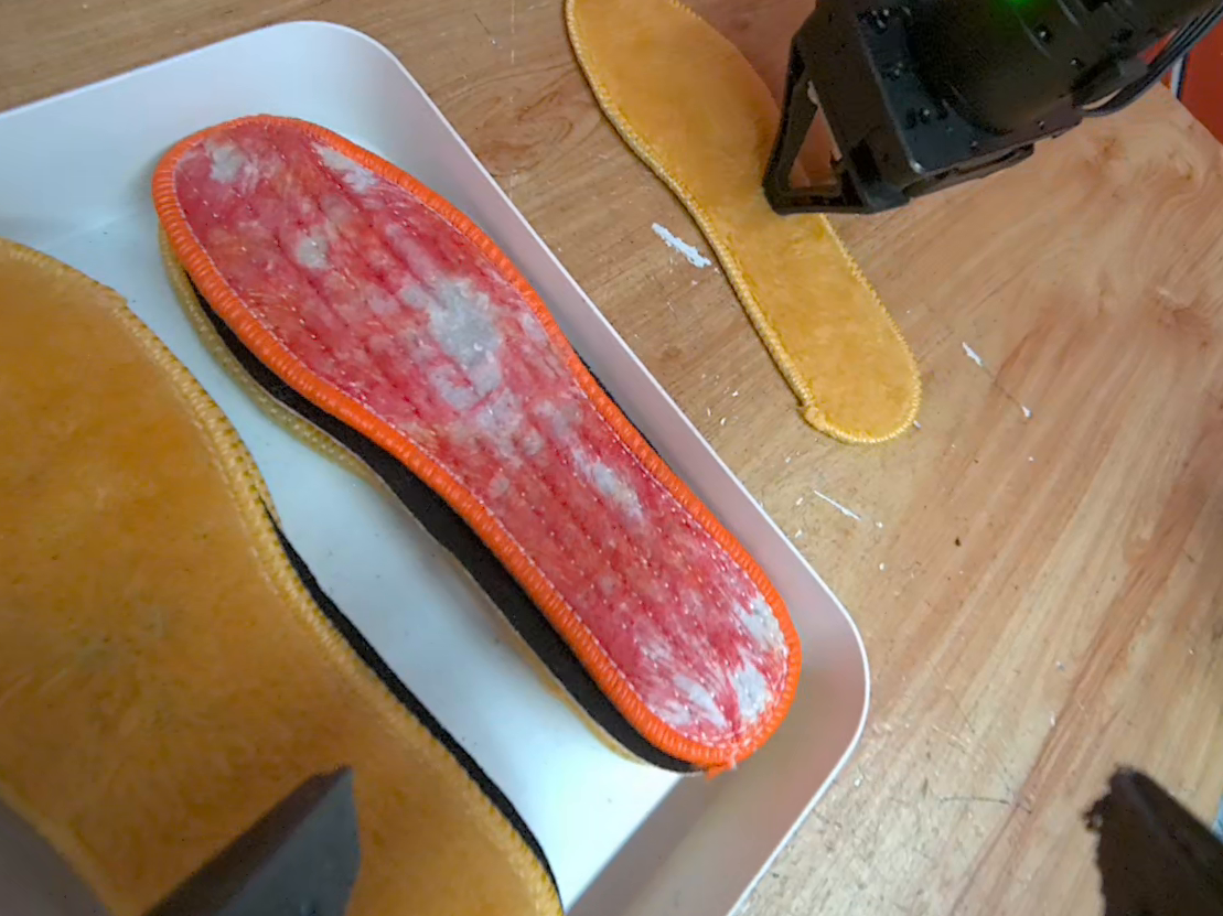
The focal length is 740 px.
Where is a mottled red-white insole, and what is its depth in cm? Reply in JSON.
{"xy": [470, 434], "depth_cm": 21.2}
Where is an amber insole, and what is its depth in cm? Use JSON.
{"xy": [24, 525], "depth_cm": 16.4}
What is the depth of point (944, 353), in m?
0.327
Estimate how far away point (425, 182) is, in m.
0.250
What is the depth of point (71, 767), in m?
0.150
